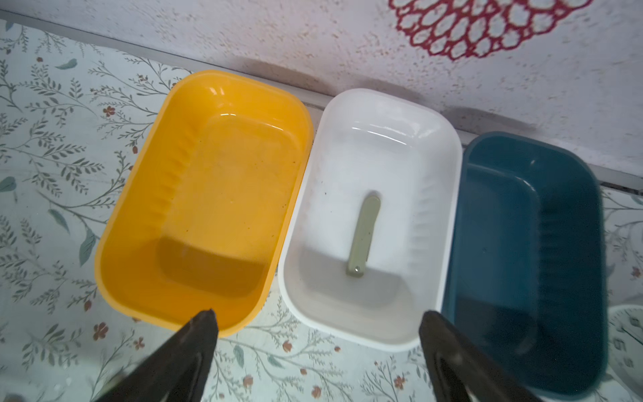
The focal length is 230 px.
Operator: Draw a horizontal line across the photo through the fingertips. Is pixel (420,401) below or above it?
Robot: In the photo, pixel (420,401) is below the fingertips.
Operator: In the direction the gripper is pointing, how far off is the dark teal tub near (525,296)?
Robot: Around 5.7 in to go.
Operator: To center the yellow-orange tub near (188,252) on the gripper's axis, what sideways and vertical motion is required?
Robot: Go 6.4 in left and 3.6 in down.
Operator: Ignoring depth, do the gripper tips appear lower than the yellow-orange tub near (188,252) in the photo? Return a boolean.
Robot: True.
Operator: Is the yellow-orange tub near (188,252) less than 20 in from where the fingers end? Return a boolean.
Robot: true
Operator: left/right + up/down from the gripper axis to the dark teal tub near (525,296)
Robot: You'd move 10.5 in right and 5.9 in down.
